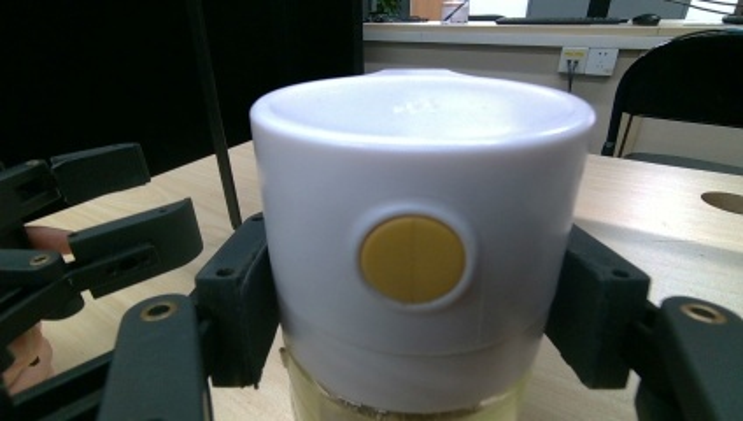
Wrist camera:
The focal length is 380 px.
> Estimate how far from the lens the yellow round button @ (x=410, y=258) is. Use inches. No need to be exact.
2 in
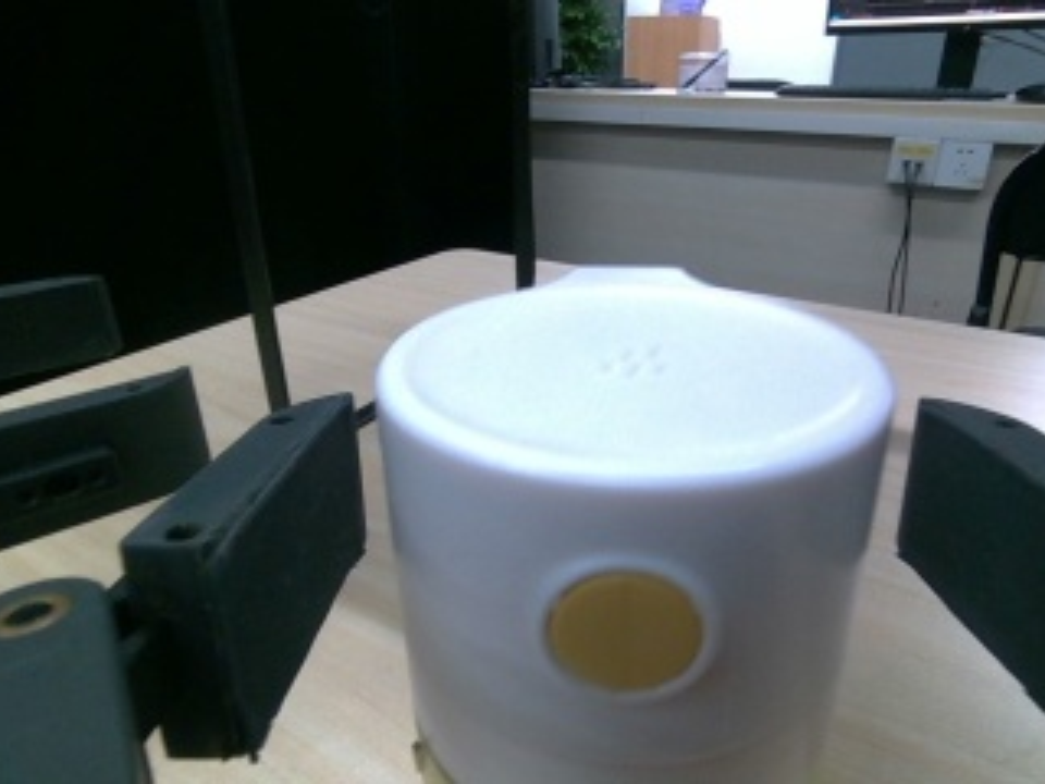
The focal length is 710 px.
> Estimate how far from the lens the white-lidded jar @ (x=635, y=416) is. Use inches. No need to be exact.
3 in
